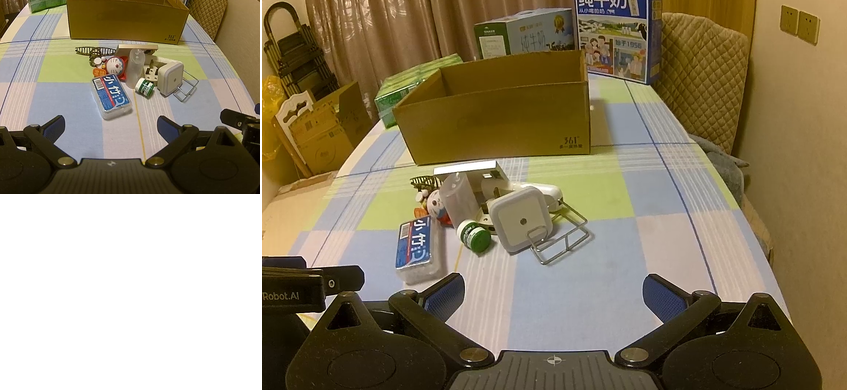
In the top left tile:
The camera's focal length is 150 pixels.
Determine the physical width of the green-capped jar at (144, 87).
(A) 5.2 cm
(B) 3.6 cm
B
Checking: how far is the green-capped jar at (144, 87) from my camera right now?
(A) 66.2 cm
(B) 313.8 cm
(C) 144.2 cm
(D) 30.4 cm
D
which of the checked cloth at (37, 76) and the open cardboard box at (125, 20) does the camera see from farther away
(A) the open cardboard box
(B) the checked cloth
A
